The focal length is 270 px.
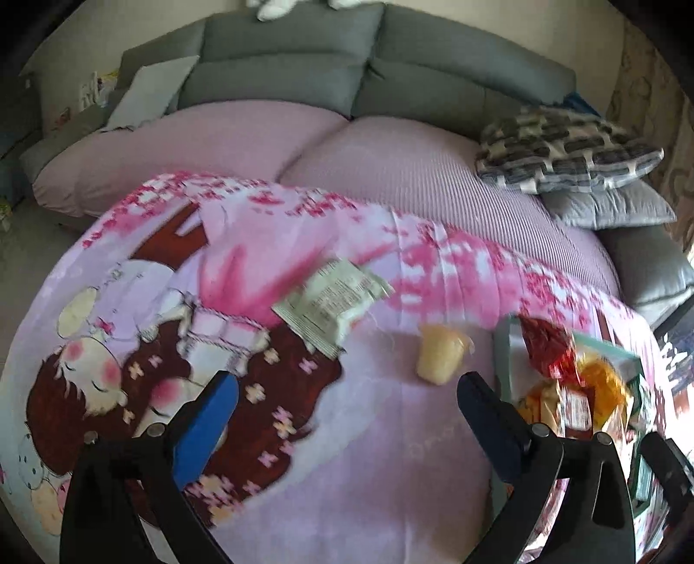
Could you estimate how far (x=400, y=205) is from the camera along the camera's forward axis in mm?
351

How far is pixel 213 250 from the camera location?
24.6 cm

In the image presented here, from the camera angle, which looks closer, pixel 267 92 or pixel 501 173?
pixel 501 173

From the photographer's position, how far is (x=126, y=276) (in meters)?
0.204

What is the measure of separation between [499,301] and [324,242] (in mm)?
200

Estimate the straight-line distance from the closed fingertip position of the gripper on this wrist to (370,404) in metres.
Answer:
0.069

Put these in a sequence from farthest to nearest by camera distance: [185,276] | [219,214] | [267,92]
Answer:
[267,92] > [219,214] > [185,276]

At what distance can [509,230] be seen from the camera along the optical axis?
35.3cm

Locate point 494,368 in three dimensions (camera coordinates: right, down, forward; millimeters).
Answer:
(133, 62, 206)

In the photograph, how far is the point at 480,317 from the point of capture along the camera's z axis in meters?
0.239

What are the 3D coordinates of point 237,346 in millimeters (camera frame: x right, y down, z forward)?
(-85, 38, 195)

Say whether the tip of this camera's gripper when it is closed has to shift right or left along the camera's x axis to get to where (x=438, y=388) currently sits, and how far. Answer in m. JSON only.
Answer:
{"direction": "right", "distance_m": 0.073}

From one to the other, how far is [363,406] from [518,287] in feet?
0.763

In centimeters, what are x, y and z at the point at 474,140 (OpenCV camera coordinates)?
(37.6, -46.2, 61.4)

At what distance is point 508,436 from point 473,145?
0.731m

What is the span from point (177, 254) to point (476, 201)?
0.428m

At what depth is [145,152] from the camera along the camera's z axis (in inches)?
17.79

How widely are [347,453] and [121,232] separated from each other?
352 mm

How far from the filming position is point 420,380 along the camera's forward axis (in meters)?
0.197

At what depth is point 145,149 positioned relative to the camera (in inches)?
18.20

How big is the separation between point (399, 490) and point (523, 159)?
0.531m

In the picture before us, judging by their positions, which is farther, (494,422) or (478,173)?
(478,173)

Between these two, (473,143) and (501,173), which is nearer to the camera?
(501,173)

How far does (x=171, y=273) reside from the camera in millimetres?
217

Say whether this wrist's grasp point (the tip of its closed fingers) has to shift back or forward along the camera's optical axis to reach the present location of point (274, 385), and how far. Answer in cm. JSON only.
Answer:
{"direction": "forward", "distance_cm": 5.1}

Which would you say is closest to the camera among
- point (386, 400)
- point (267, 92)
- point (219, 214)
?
point (386, 400)

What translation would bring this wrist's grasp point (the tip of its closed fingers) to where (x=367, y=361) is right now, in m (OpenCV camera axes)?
(0.017, 0.014, 0.072)
